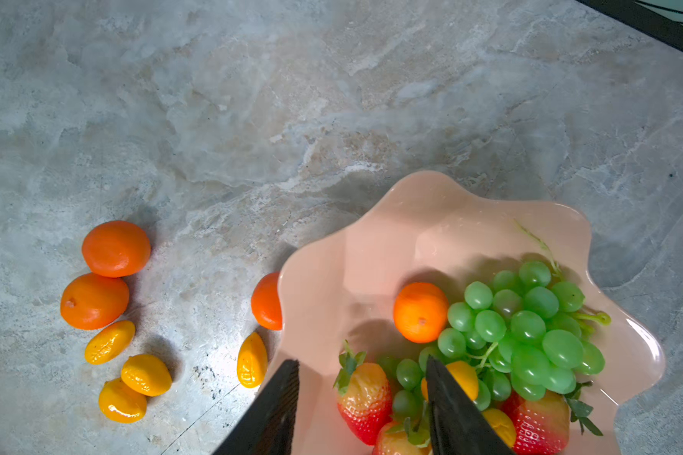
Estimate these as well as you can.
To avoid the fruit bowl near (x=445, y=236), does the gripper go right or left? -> left
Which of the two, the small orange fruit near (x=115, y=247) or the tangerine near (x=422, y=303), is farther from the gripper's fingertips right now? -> small orange fruit
